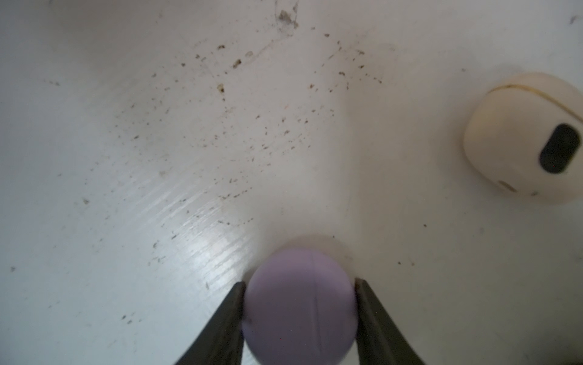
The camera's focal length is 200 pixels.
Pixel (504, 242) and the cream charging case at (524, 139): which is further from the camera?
pixel (504, 242)
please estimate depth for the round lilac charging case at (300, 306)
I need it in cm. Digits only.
8.0
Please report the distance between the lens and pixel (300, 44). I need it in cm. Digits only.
9.9
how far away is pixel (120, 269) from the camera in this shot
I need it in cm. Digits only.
9.4
